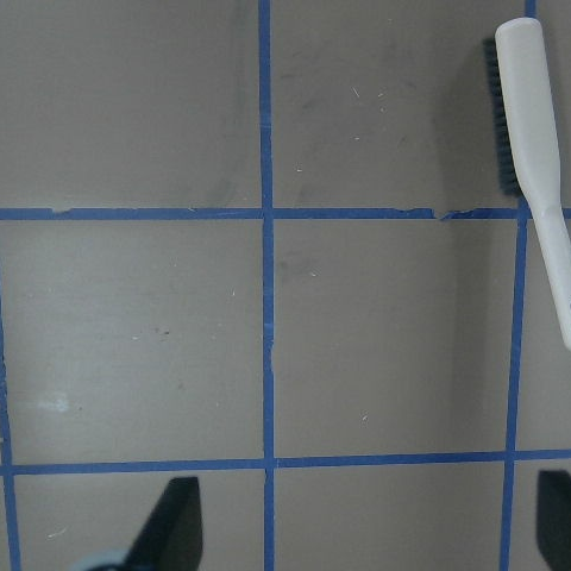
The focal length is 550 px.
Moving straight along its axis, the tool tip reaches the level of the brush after 12.5 inches.
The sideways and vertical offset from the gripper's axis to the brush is 5.7 inches to the right and 8.0 inches up.
